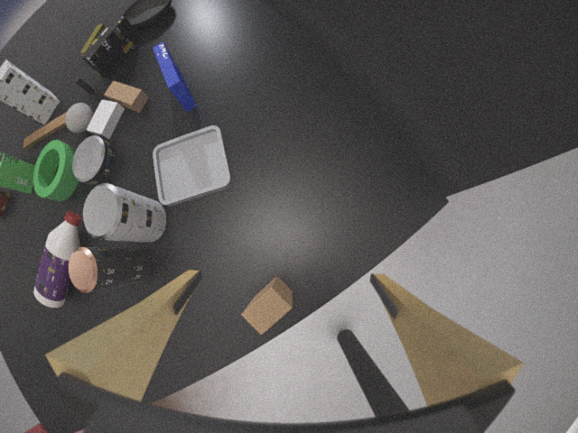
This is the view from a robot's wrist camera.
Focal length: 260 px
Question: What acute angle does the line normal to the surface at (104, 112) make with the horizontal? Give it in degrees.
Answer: 90

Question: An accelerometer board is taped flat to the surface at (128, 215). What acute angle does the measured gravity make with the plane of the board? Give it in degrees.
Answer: 0

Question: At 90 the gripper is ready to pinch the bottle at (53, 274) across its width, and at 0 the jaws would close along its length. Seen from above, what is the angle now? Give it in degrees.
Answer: 63

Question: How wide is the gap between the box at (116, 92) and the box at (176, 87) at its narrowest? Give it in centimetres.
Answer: 5

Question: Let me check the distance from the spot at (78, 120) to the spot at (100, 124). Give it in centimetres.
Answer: 5

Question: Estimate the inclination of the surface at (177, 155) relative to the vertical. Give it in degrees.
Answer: 90

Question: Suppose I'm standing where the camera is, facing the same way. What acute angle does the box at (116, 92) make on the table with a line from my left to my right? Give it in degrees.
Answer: 27

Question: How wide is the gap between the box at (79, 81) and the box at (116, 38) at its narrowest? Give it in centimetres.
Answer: 3

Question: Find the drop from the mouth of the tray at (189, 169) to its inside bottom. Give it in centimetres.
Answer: 1

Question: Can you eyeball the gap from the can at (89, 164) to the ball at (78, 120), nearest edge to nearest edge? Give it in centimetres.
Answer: 3

